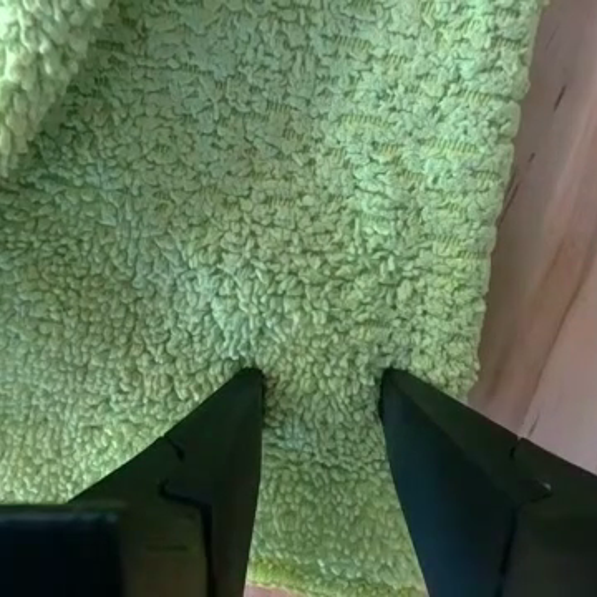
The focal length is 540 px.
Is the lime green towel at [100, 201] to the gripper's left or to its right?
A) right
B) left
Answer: B
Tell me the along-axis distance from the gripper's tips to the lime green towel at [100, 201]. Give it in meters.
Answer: 0.005m.
